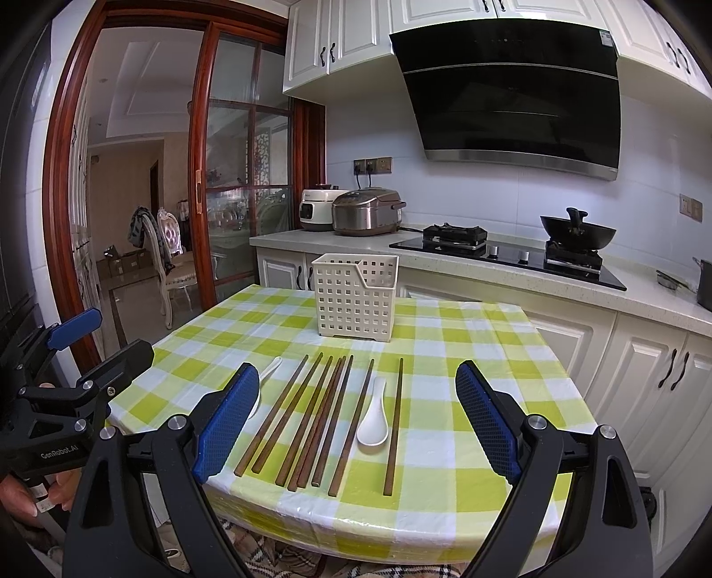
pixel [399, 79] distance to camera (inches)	41.3
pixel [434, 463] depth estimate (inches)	9.8
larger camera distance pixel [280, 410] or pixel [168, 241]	pixel [168, 241]
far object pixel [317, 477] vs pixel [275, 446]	pixel [275, 446]
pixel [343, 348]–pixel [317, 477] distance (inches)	10.6
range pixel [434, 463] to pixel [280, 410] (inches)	8.1
